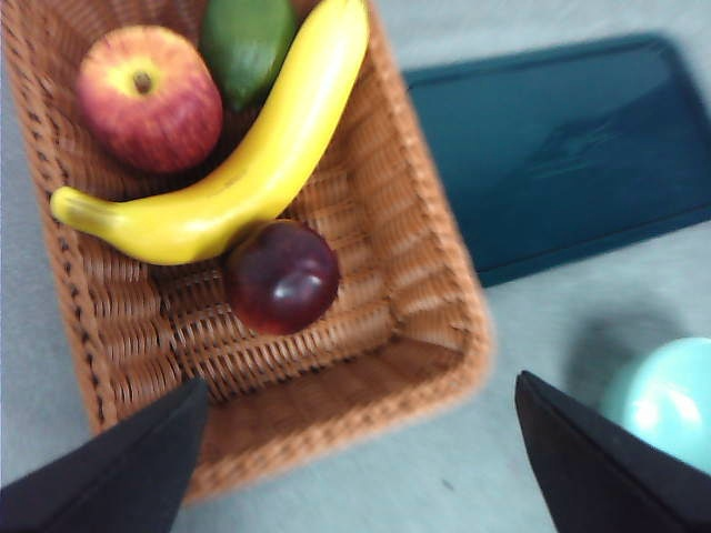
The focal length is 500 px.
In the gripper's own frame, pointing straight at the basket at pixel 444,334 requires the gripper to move down.
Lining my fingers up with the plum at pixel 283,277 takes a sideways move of 4.0 cm left.
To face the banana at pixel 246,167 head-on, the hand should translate 6.5 cm left and 2.6 cm up.
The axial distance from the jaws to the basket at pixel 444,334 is 14.3 cm.
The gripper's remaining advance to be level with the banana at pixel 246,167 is 17.3 cm.
